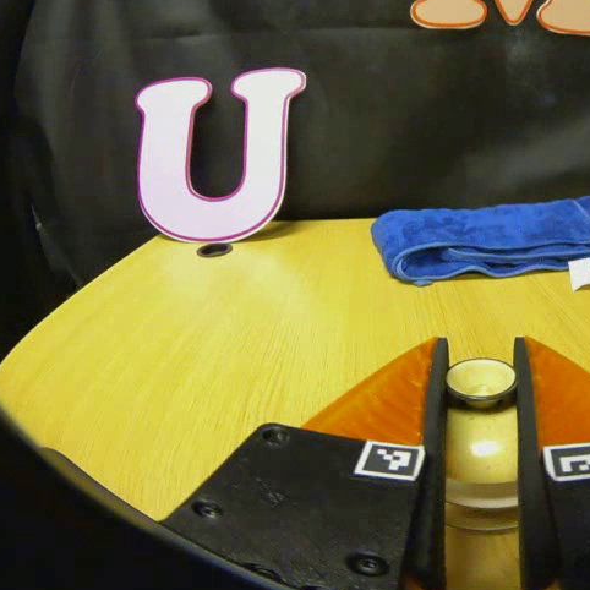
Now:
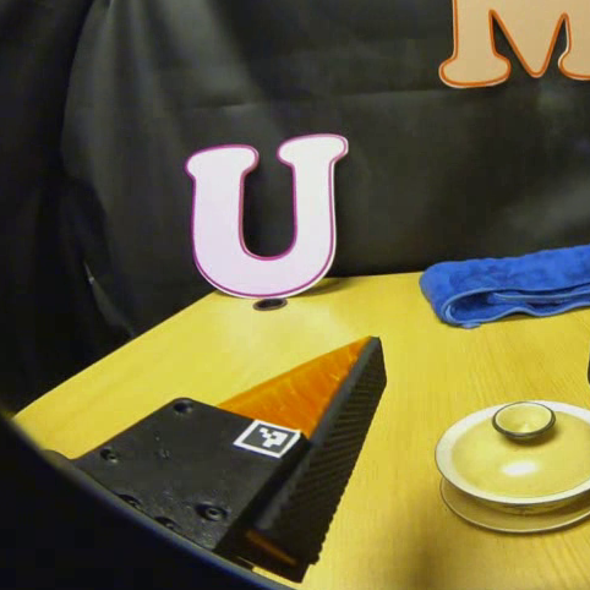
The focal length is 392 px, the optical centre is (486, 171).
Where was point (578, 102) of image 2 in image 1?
[552, 55]
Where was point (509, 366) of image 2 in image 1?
[461, 329]
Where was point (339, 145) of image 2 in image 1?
[297, 79]
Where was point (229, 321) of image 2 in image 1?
[173, 268]
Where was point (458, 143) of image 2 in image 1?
[422, 87]
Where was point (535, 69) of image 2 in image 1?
[512, 16]
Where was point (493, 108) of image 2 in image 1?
[463, 52]
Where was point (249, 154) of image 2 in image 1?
[202, 87]
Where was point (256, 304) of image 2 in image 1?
[200, 249]
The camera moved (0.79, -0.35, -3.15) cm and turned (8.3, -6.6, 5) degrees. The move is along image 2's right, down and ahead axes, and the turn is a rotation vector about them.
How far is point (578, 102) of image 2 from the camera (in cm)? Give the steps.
Match in image 1: (552, 55)
Lens distortion: too large to triangulate
Depth by eye ~ 69.9 cm
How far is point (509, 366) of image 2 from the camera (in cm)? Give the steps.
Match in image 1: (461, 329)
Lens distortion: too large to triangulate
Depth by eye ~ 33.5 cm
